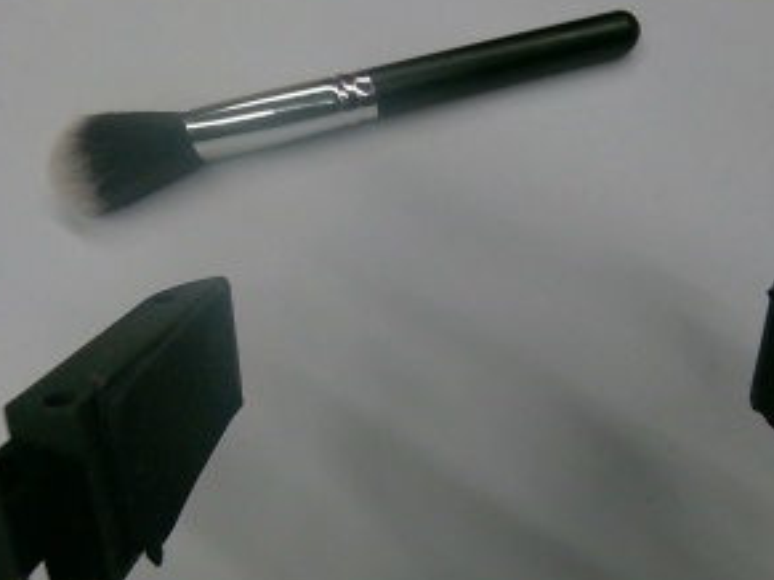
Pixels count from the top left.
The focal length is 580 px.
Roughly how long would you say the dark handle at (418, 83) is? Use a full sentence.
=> From one end to the other, the dark handle at (418, 83) is roughly 70 mm.
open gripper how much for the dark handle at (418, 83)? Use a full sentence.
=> The dark handle at (418, 83) is roughly 11 mm across.
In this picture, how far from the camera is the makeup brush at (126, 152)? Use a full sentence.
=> The makeup brush at (126, 152) lies at roughly 133 mm from the camera.
